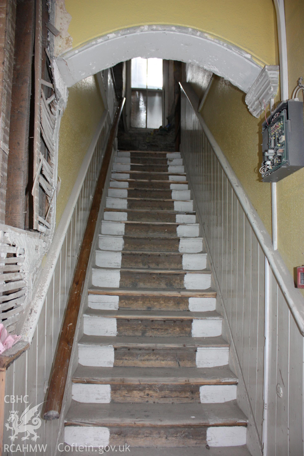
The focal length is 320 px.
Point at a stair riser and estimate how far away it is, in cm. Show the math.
Location: (156, 435)
Edge pixels: (64, 435), (245, 435)
Apparent size = 245 - 64 = 181 px
Actual size ≈ 120.0 cm
Depth = focal length × actual size / apparent size = 320 × 120.0 / 181 = 212.2 cm
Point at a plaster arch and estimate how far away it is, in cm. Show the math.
Location: (159, 49)
Edge pixels: (59, 56), (261, 67)
Apparent size = √((261 - 59)² + (67 - 56)²) = 202 px
Actual size ≈ 117.8 cm
Depth = focal length × actual size / apparent size = 320 × 117.8 / 202 = 186.6 cm
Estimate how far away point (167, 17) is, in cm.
180.4
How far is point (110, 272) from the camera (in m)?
3.029
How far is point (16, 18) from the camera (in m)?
1.742
